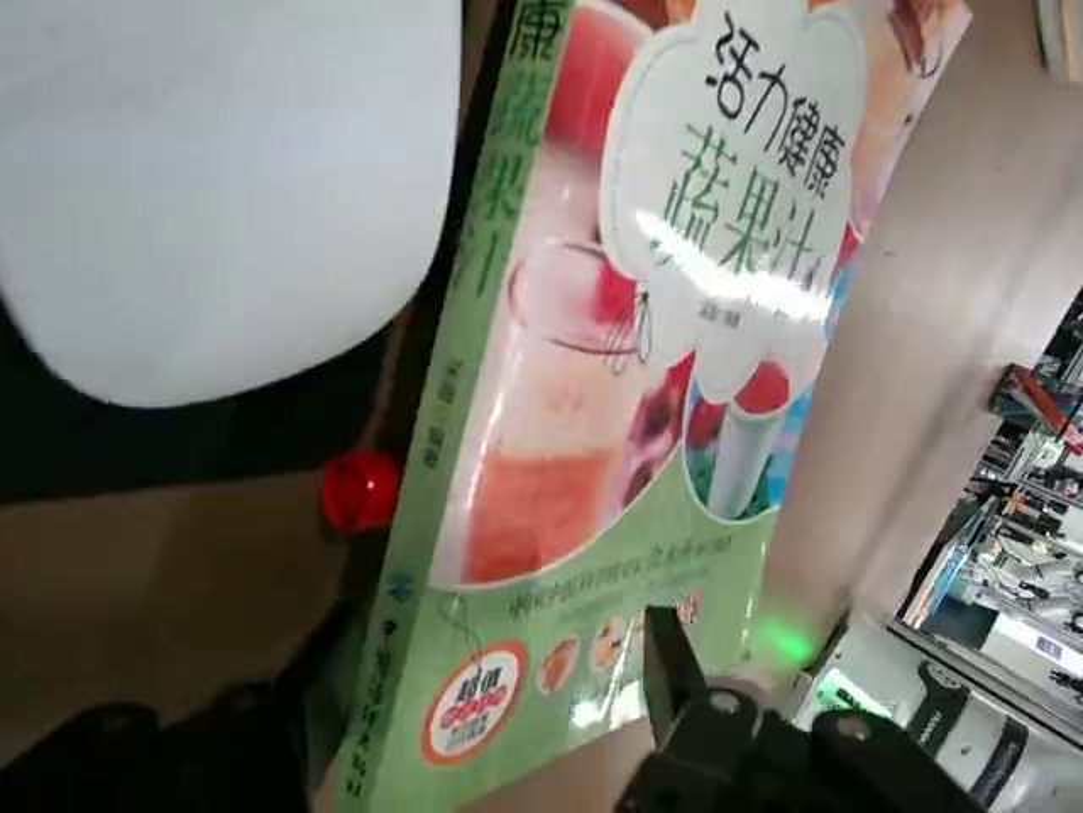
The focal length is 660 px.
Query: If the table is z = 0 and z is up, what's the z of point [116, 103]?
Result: 2.3 centimetres.
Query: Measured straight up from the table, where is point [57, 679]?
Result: 0.0 centimetres.
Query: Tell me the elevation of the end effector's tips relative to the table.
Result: 2.5 centimetres.
